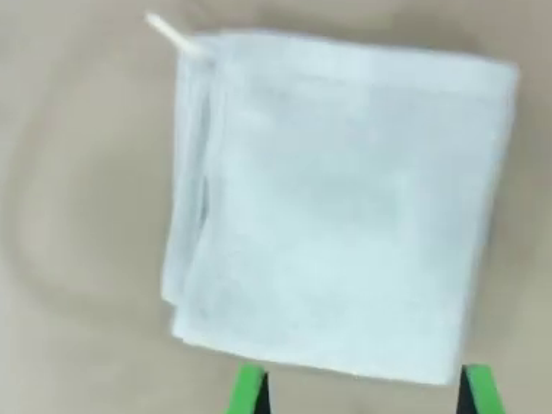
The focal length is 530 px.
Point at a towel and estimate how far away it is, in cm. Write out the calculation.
Pixel: (337, 164)
Edge pixels: (313, 367), (351, 44)
Size in pixels = sqrt((351 - 313)^2 + (367 - 44)^2) = 325 px
Actual size ≈ 18.1 cm
Distance from the camera = focal length * actual size / size in pixels = 530 * 18.1 / 325 = 29.5 cm
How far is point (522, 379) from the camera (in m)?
0.317
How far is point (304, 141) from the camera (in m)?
0.276
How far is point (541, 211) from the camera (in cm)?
28.0
